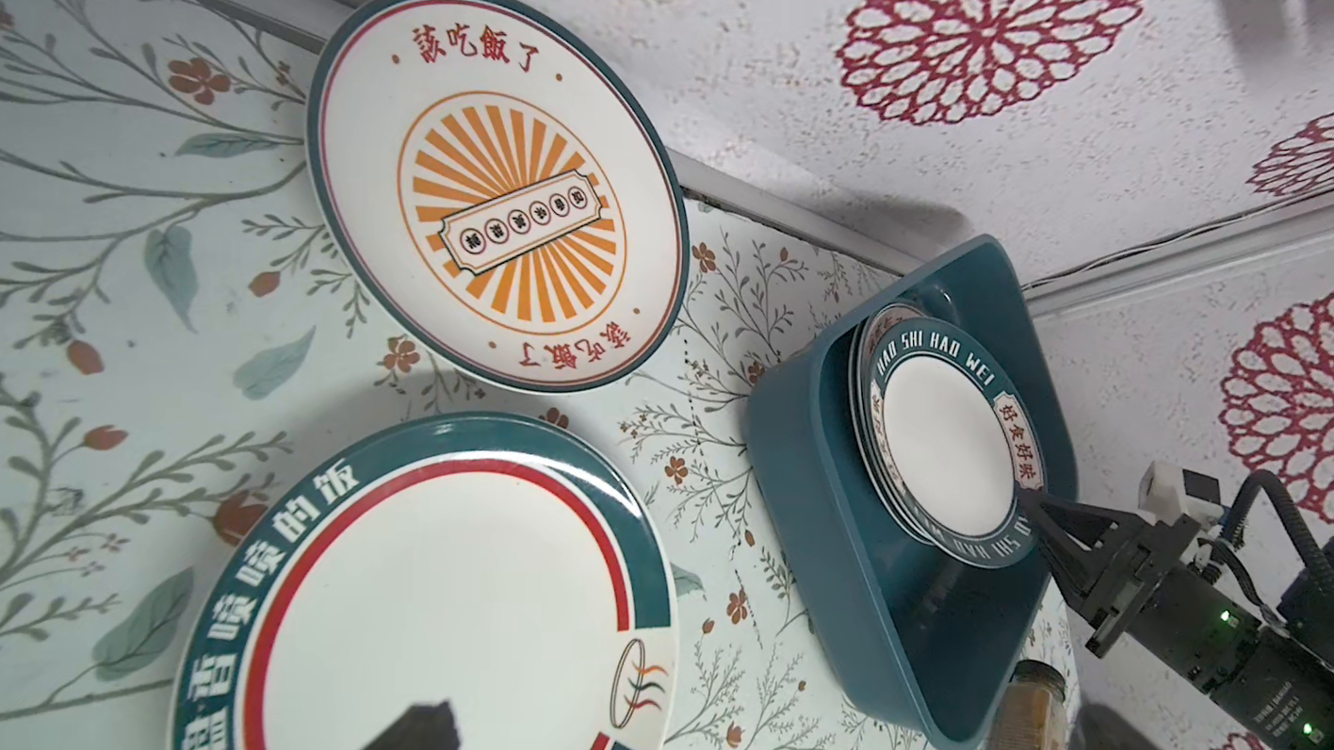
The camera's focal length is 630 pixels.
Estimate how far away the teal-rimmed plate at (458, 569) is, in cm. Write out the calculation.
Actual size ~ 17.9 cm
Opposite edges: (209, 595), (661, 742)
Size in the image = sqrt((661 - 209)**2 + (742 - 595)**2) = 475 px
Depth = focal length * actual size / size in the image = 630 * 17.9 / 475 = 23.7 cm
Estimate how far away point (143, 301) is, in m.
0.204
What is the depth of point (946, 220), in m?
0.596
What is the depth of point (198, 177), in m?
0.220
